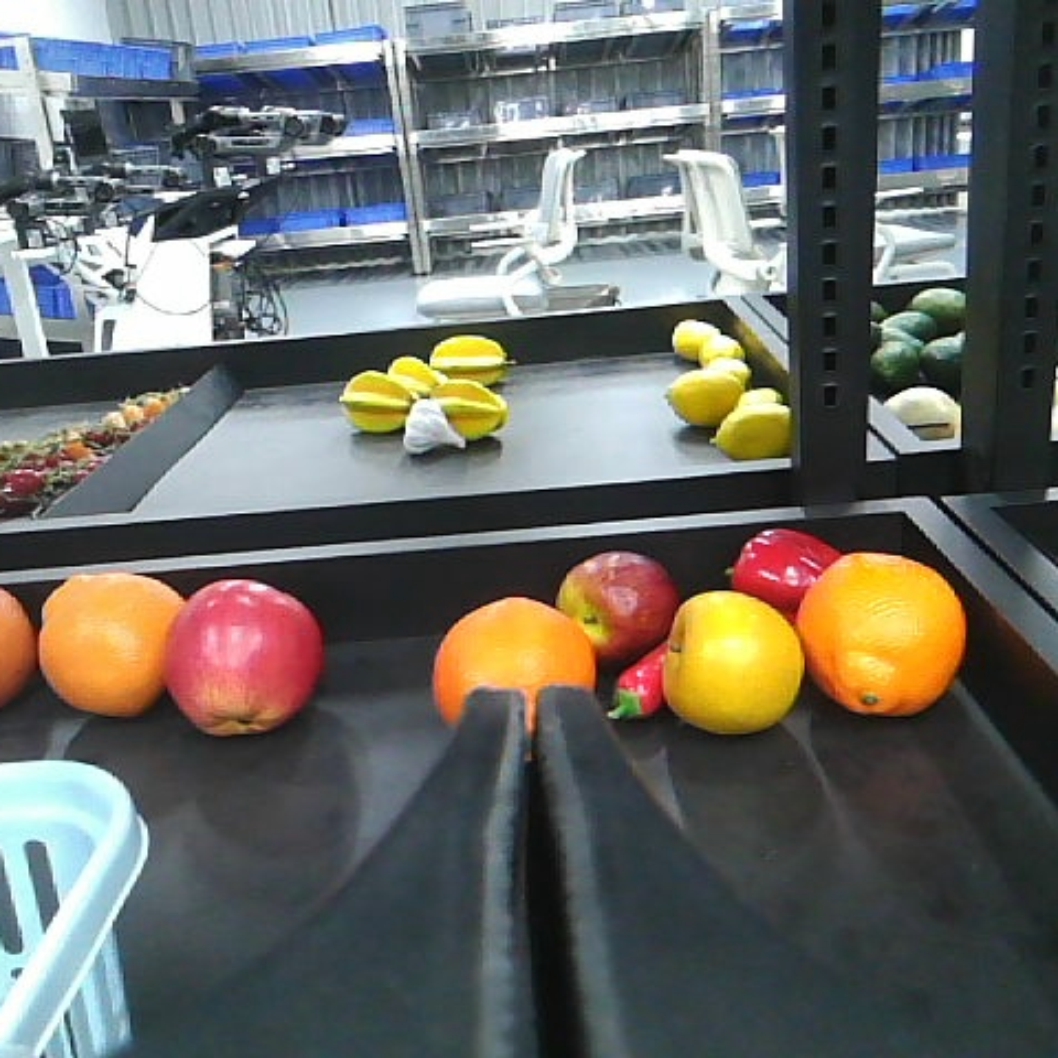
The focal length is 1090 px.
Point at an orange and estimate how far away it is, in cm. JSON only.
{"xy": [880, 622], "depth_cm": 61.7}
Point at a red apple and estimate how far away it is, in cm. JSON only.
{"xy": [245, 660], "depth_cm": 65.6}
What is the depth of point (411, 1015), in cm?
6.1
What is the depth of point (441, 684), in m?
0.62
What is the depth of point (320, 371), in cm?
158.2
